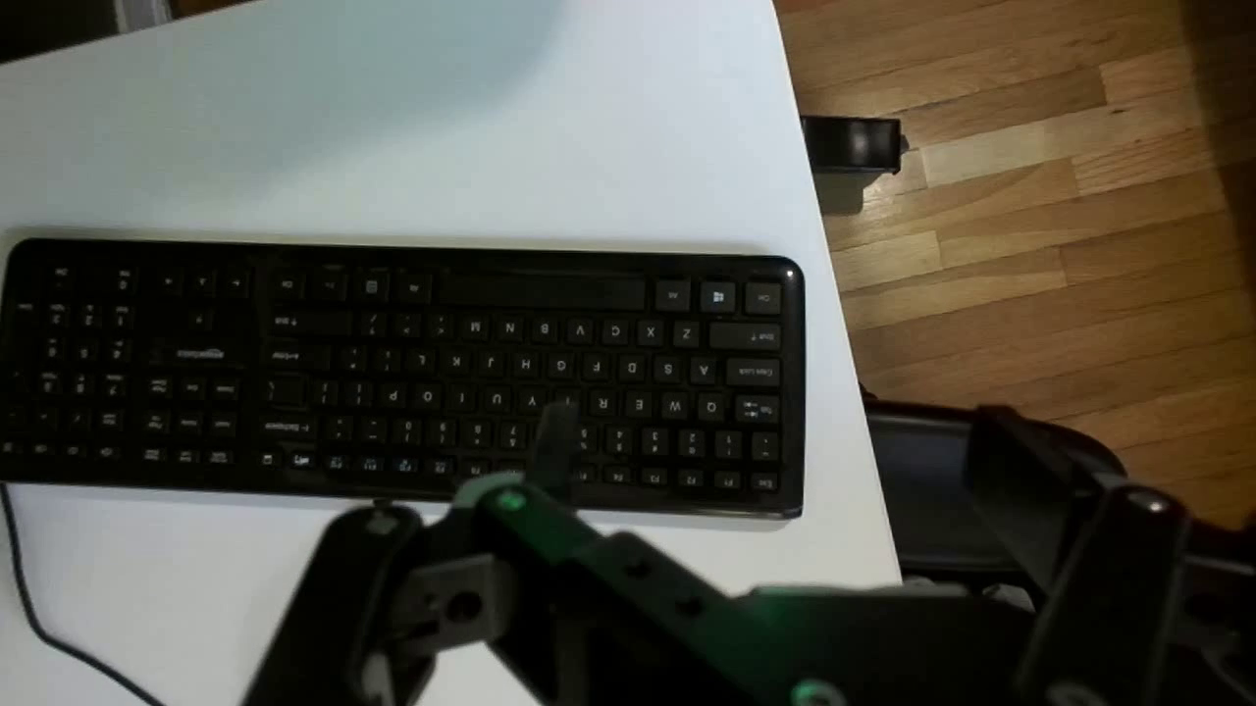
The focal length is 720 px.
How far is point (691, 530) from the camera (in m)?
0.395
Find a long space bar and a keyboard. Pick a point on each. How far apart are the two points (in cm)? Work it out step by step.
Long space bar: at (468, 290), depth ≈ 39.2 cm
Keyboard: at (229, 366), depth ≈ 39.7 cm
Gap across the image ≈ 13.9 cm
Depth gap = 39.7 - 39.2 = 0.5 cm
Distance = √(gap across the image² + depth gap²) = √(13.9² + 0.5²) = 13.9 cm
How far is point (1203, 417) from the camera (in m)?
1.059
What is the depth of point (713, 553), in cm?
39.4
